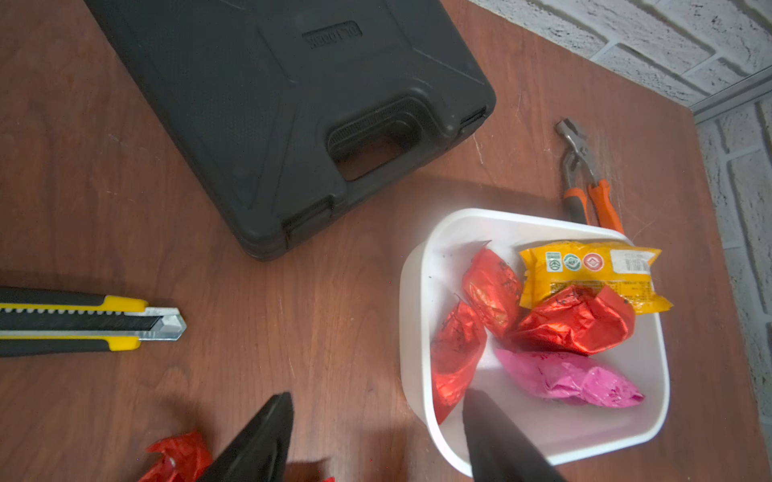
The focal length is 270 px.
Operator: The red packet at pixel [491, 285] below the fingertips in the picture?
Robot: no
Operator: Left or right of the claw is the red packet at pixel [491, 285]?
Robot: right
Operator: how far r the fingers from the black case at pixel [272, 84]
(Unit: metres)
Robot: 0.176 m
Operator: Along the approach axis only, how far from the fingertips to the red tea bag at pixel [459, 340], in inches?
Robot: 3.9 in
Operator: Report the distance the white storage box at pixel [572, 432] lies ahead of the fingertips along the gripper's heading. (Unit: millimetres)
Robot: 62 mm
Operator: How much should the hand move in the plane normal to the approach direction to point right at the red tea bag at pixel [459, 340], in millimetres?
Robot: right: 64 mm / down: 73 mm
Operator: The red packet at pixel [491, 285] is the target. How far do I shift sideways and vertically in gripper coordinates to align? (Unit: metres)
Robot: right: 0.099 m / down: 0.050 m
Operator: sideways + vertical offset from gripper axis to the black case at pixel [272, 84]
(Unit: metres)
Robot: left: 0.068 m / up: 0.097 m
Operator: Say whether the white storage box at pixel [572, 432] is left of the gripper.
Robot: no
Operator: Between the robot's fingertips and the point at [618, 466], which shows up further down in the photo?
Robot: the point at [618, 466]
